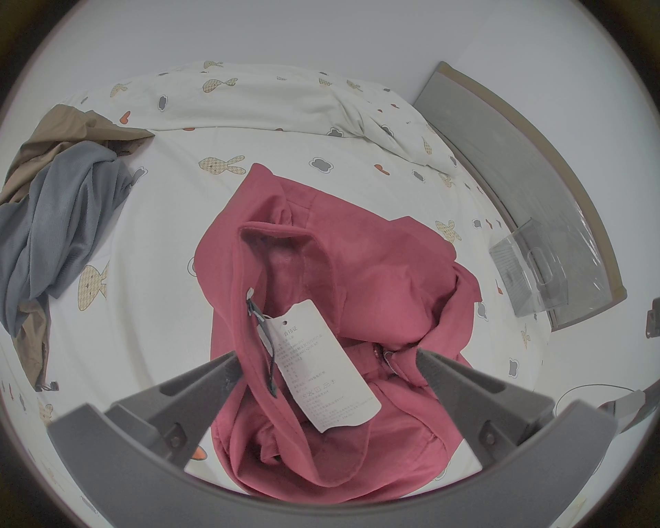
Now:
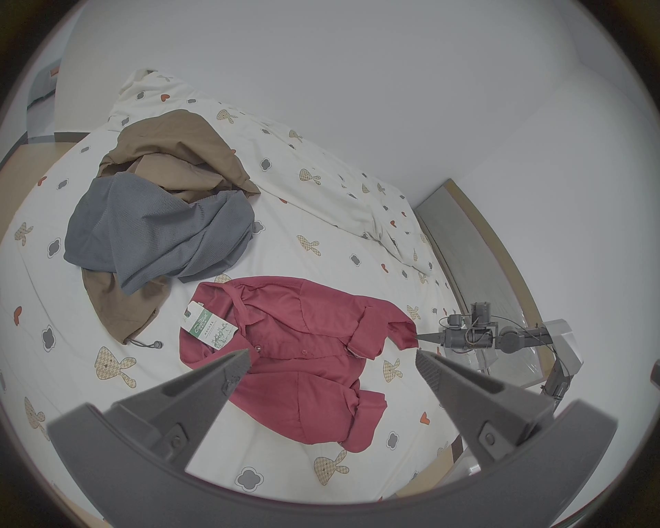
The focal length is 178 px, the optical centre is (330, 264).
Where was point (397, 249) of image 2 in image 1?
[396, 141]
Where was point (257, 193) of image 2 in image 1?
[148, 137]
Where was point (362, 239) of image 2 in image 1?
[332, 138]
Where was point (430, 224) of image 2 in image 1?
[436, 120]
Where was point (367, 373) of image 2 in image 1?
hidden
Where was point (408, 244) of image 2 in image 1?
[411, 134]
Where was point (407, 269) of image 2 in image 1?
[420, 169]
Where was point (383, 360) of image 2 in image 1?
hidden
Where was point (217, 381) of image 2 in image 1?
on the gripper
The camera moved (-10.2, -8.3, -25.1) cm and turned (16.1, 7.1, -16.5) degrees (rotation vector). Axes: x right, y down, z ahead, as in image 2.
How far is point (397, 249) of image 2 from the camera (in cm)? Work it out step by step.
In image 1: (396, 141)
Lens distortion: too large to triangulate
Estimated depth: about 74.4 cm
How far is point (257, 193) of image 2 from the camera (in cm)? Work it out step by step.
In image 1: (148, 137)
Lens distortion: too large to triangulate
Estimated depth: about 50.0 cm
